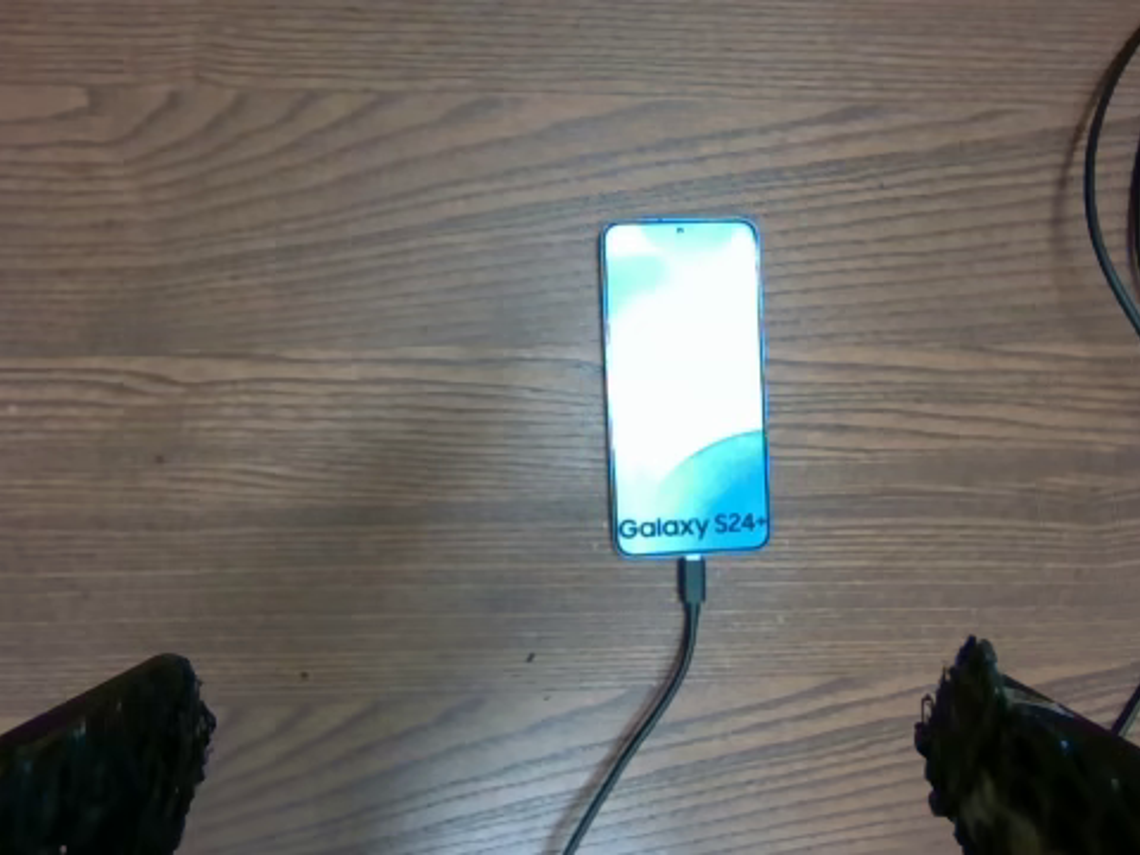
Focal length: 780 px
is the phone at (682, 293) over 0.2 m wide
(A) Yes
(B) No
(B) No
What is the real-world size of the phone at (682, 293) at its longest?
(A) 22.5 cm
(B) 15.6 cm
(B) 15.6 cm
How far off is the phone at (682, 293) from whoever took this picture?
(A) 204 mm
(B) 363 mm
(B) 363 mm
